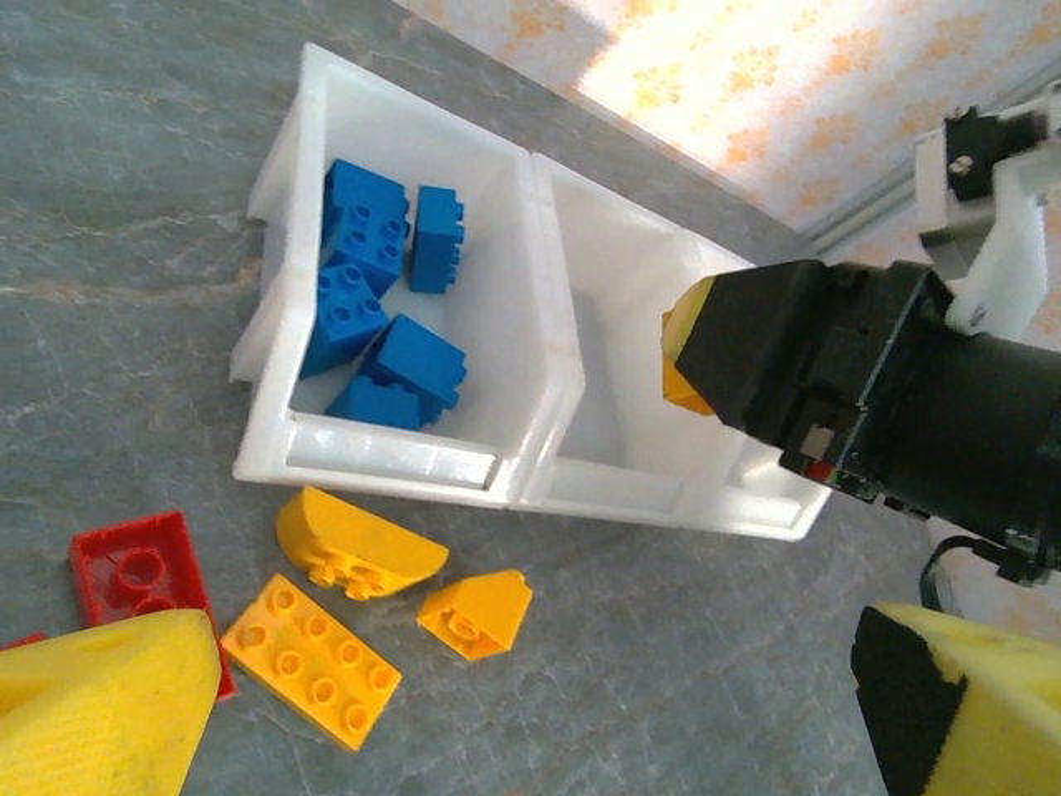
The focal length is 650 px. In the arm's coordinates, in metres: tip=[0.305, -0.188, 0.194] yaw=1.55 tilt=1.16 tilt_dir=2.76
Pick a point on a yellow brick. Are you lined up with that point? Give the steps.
Yellow brick: pixel (295, 650)
Spot straight below the gripper: (194, 743)
Offset right in the image: about 0.023 m
Offset up in the image: about 0.029 m
Image right, in the arm's axes = (cos(yaw), sin(yaw)) = (cos(1.55), sin(1.55)) = (0.021, 1.000)
Image up, in the arm's axes = (-sin(yaw), cos(yaw)) = (-1.000, 0.021)
Move = offset right * image right + offset up * image up = 0.023 * (0.021, 1.000) + 0.029 * (-1.000, 0.021) = (-0.029, 0.024) m
Goal = tip + move = (0.305, -0.188) + (-0.029, 0.024) = (0.276, -0.164) m
Length of the move = sqrt((-0.029)^2 + 0.024^2) = 0.038 m
Lined up (within 0.02 m)? 0.038 >= 0.02, so no
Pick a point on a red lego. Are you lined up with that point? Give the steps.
Red lego: pixel (135, 567)
Spot straight below the gripper: (194, 743)
Offset right in the image: about -0.035 m
Offset up in the image: about 0.047 m
Image right, in the arm's axes = (cos(yaw), sin(yaw)) = (cos(1.55), sin(1.55)) = (0.021, 1.000)
Image up, in the arm's axes = (-sin(yaw), cos(yaw)) = (-1.000, 0.021)
Move = offset right * image right + offset up * image up = -0.035 * (0.021, 1.000) + 0.047 * (-1.000, 0.021) = (-0.048, -0.034) m
Goal = tip + move = (0.305, -0.188) + (-0.048, -0.034) = (0.257, -0.222) m
Length of the move = sqrt((-0.048)^2 + (-0.034)^2) = 0.059 m
Lined up (within 0.02 m)? 0.059 >= 0.02, so no
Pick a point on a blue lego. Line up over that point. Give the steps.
Blue lego: pixel (440, 214)
Spot straight below the gripper: (194, 743)
Offset right in the image: about 0.041 m
Offset up in the image: about 0.233 m
Image right, in the arm's axes = (cos(yaw), sin(yaw)) = (cos(1.55), sin(1.55)) = (0.021, 1.000)
Image up, in the arm's axes = (-sin(yaw), cos(yaw)) = (-1.000, 0.021)
Move = offset right * image right + offset up * image up = 0.041 * (0.021, 1.000) + 0.233 * (-1.000, 0.021) = (-0.232, 0.046) m
Goal = tip + move = (0.305, -0.188) + (-0.232, 0.046) = (0.073, -0.142) m
Length of the move = sqrt((-0.232)^2 + 0.046^2) = 0.237 m
Lined up already (within 0.02 m)? 0.237 >= 0.02, so no
